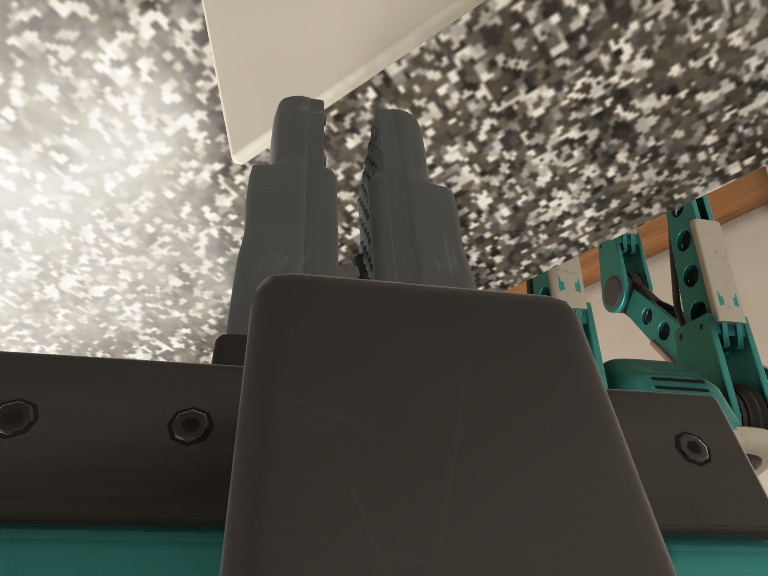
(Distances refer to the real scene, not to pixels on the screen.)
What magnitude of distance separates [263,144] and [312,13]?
4.1 centimetres

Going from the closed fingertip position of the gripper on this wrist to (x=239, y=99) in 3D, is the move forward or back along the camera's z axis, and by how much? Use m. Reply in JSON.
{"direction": "forward", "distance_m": 0.032}

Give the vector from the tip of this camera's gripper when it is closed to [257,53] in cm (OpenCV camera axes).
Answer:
(-2.8, -3.7, 3.3)

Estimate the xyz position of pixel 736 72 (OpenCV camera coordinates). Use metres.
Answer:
(0.159, -0.097, 0.281)

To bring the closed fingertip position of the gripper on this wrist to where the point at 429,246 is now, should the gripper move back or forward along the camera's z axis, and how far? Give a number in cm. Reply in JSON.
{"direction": "back", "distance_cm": 4.3}

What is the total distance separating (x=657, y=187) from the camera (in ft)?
1.065

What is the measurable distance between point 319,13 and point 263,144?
0.041 m

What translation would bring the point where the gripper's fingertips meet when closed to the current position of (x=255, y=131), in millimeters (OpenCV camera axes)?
(-26, -11, 24)

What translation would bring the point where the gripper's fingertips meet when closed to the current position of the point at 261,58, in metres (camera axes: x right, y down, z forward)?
(-0.026, -0.035, 0.032)

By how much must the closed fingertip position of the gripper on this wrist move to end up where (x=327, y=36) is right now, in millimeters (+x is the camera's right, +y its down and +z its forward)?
(-5, -37, 20)

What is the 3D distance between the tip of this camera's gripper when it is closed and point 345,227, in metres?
0.175

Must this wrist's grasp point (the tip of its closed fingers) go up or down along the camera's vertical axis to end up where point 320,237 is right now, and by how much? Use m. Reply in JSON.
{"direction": "down", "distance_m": 0.025}

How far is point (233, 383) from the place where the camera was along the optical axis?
7.2 cm

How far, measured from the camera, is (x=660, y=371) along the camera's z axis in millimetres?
674

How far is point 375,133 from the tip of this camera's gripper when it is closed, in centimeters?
1.7

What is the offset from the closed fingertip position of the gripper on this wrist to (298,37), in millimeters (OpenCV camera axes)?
(-14, -39, 26)

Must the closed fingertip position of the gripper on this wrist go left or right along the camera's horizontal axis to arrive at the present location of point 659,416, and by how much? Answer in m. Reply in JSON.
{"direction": "right", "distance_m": 0.046}

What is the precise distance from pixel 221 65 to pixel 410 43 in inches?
2.69

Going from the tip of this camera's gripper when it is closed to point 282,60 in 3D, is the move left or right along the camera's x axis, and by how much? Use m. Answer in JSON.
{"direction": "left", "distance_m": 0.019}

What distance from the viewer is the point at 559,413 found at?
0.050 metres
